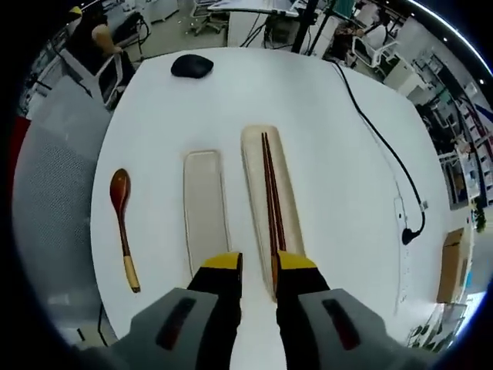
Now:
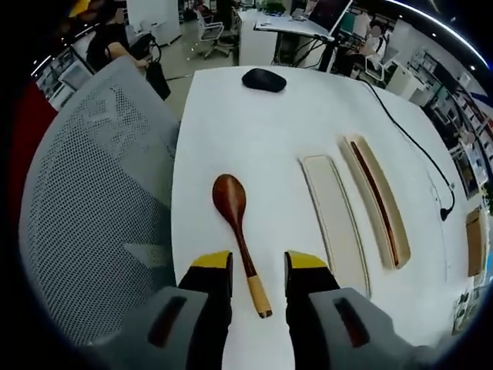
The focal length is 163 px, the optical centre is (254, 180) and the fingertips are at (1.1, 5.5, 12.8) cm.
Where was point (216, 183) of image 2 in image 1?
[114, 177]
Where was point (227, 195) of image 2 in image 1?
[119, 188]
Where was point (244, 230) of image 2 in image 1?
[125, 218]
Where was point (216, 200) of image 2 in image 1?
[111, 191]
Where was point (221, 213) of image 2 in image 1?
[113, 203]
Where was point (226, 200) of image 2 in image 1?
[117, 192]
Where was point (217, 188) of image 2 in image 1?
[114, 181]
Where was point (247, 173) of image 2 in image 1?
[137, 169]
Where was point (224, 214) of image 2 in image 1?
[114, 204]
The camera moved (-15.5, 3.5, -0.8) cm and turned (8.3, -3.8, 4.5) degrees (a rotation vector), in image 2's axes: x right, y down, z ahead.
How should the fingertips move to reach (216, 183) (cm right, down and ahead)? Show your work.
Match in image 1: (114, 177)
Lens distortion: too large to triangulate
Depth by eye ≈ 20.1 cm
Right of the camera = (x - centre x) × depth / focal length = (216 - 254) × 20.1 / 163 = -4.7 cm
Down from the camera = (y - centre y) × depth / focal length = (183 - 180) × 20.1 / 163 = 0.4 cm
Offset = (right, down, depth) - fingertips = (-4.7, 0.4, 20.1) - (1.1, 5.5, 12.8) = (-5.8, -5.1, 7.3) cm
Would the fingertips close on that exact spot? no
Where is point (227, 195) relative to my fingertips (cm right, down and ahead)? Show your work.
Match in image 1: (119, 188)
Lens distortion: too large to triangulate
Depth by eye ≈ 19.1 cm
Right of the camera = (x - centre x) × depth / focal length = (227 - 254) × 19.1 / 163 = -3.2 cm
Down from the camera = (y - centre y) × depth / focal length = (195 - 180) × 19.1 / 163 = 1.8 cm
Offset = (right, down, depth) - fingertips = (-3.2, 1.8, 19.1) - (1.1, 5.5, 12.8) = (-4.3, -3.7, 6.3) cm
Would the fingertips close on that exact spot? no
